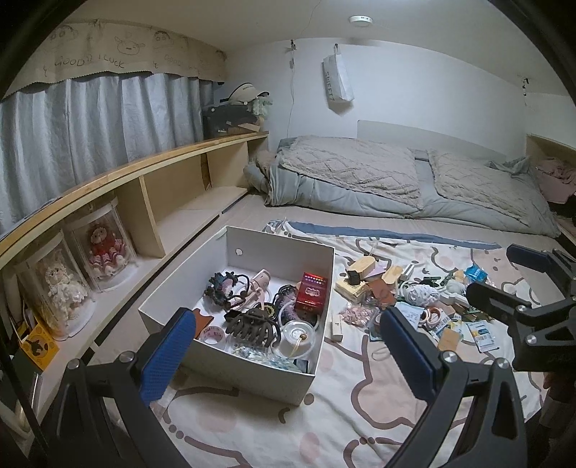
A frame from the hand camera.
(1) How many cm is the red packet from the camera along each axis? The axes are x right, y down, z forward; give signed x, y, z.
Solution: [5.0, 9.5, 43.1]
